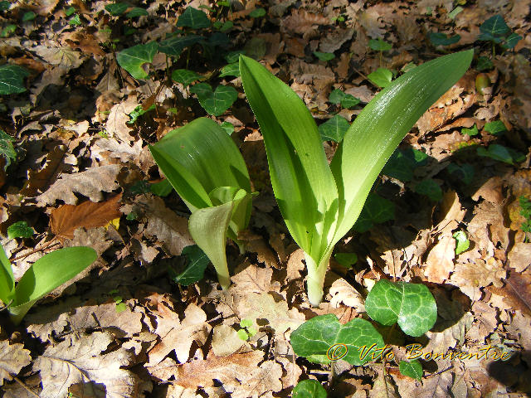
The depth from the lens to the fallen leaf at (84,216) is 403 millimeters.
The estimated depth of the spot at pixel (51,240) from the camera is 390 millimeters.
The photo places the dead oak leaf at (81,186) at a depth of 419 millimeters.
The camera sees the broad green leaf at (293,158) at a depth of 303 millimeters.
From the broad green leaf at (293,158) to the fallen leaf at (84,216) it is 207 millimeters.
